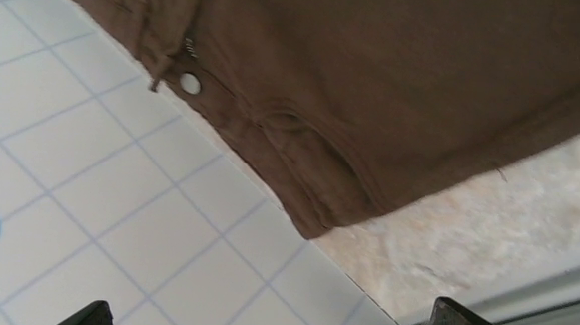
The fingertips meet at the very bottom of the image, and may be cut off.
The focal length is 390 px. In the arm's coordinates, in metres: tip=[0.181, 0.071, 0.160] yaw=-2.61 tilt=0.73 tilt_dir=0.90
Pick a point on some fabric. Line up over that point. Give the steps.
Fabric: at (375, 75)
Going straight down, the gripper lands at: (476, 92)
Offset right in the picture ≈ -0.051 m
Offset up in the picture ≈ -0.006 m (measured in the arm's xy plane; from this camera angle, the point appears above the landing spot)
Picture right, in the arm's axes = (cos(yaw), sin(yaw)) = (cos(-2.61), sin(-2.61)) = (-0.862, -0.507)
Picture up, in the arm's axes = (-sin(yaw), cos(yaw)) = (0.507, -0.862)
Move = offset right · picture right + offset up · picture up = -0.051 · (-0.862, -0.507) + (-0.006) · (0.507, -0.862) = (0.041, 0.031) m
New position = tip + move = (0.181, 0.071) + (0.041, 0.031) = (0.222, 0.102) m
Length of the move = √(0.041² + 0.031²) = 0.051 m
Lined up before the move (within 0.02 m)? 0.051 ≥ 0.02, so no
